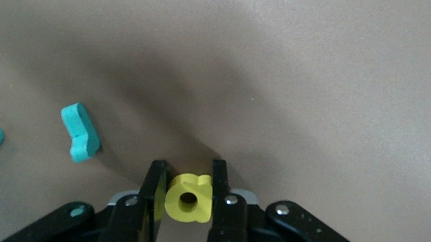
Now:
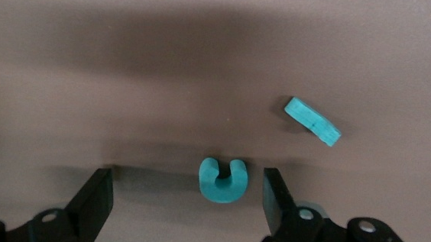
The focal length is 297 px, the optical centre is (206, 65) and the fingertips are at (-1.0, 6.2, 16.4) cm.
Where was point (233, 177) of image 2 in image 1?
out of view
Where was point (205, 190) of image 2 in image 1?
out of view
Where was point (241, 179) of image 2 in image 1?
out of view
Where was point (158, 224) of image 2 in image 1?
out of view
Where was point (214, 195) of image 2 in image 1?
out of view
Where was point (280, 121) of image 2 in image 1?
[53, 113]
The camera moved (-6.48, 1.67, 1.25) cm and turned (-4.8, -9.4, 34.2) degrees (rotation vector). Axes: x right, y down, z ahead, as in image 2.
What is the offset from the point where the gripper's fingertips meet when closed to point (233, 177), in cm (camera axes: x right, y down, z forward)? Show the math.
Same point in image 1: out of view, so can't triangulate
Depth ≈ 14.7 cm
Right of the camera = (x - centre x) * depth / focal length = (233 - 206) * 14.7 / 297 = 1.3 cm
Down from the camera = (y - centre y) * depth / focal length = (177 - 65) * 14.7 / 297 = 5.5 cm
From the fingertips = (right, down, depth) - fingertips = (1.3, 5.5, 14.7) - (-1.0, 6.2, 16.4) = (2.3, -0.7, -1.7) cm
Would closing now pinch that exact spot? maybe
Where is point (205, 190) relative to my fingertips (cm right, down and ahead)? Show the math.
Same point in image 1: out of view, so can't triangulate
Depth ≈ 14.7 cm
Right of the camera = (x - centre x) * depth / focal length = (205 - 206) * 14.7 / 297 = 0.0 cm
Down from the camera = (y - centre y) * depth / focal length = (190 - 65) * 14.7 / 297 = 6.2 cm
From the fingertips = (right, down, depth) - fingertips = (0.0, 6.2, 14.7) - (-1.0, 6.2, 16.4) = (1.0, 0.0, -1.7) cm
Would closing now pinch that exact spot? yes
